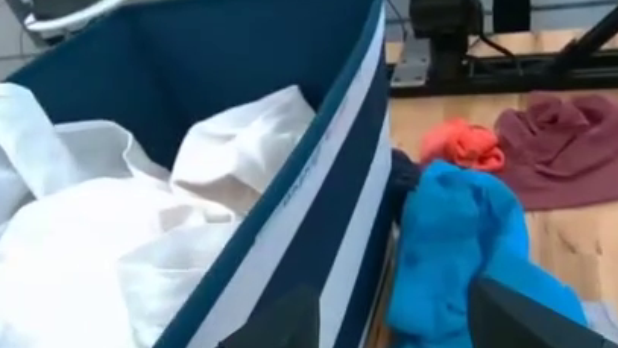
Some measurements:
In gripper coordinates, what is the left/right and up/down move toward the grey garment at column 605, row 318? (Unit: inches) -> The sideways and vertical offset from the gripper's axis to the grey garment at column 605, row 318 is 8.0 inches right and 6.3 inches down.
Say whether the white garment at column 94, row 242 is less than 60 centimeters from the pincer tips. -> Yes
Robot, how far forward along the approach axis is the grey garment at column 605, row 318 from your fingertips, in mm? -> Along the tool axis, the grey garment at column 605, row 318 sits beyond the tool tip by 263 millimeters.
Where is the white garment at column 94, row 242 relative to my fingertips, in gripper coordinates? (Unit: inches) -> In gripper coordinates, the offset from the fingertips to the white garment at column 94, row 242 is 6.6 inches left, 2.3 inches down and 7.1 inches forward.
